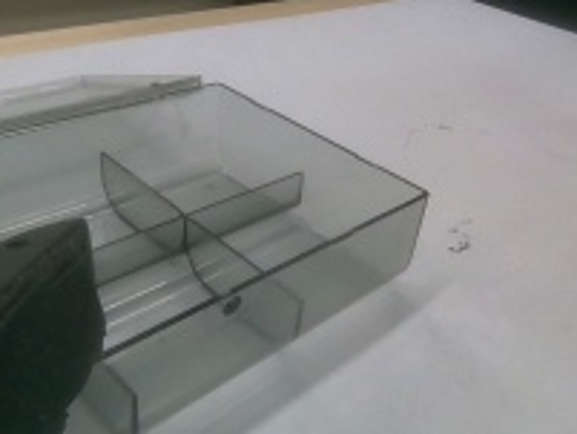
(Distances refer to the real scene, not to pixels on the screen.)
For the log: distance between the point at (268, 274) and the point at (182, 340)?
Roughly 2.9 cm
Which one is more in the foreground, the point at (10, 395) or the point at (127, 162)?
The point at (10, 395)
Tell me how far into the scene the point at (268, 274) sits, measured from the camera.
Roughly 17.3 cm
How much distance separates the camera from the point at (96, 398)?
Roughly 14.7 cm
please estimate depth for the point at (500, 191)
Roughly 32.2 cm
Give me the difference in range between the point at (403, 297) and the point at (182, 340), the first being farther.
Roughly 8.2 cm
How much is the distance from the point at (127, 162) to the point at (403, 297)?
Roughly 13.4 cm
